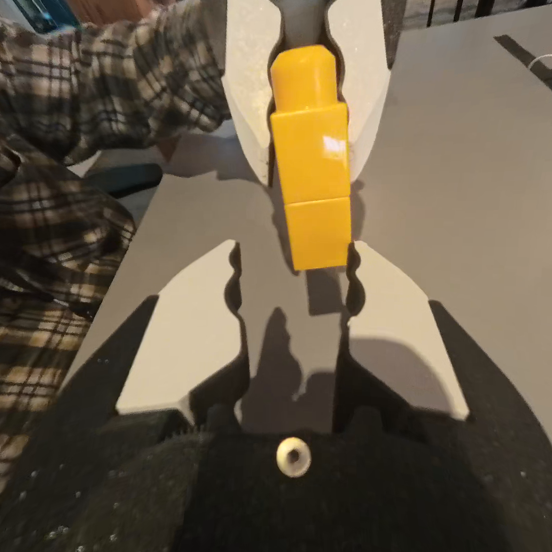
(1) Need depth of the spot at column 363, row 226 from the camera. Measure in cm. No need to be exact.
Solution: Around 30 centimeters.
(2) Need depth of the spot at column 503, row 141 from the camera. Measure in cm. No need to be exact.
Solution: Around 33 centimeters.
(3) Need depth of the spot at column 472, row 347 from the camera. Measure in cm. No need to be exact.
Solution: Around 7 centimeters.
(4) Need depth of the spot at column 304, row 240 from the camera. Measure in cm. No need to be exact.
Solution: Around 14 centimeters.
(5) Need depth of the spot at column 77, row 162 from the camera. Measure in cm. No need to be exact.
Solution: Around 40 centimeters.
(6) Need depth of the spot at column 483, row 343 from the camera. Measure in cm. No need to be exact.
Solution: Around 21 centimeters.
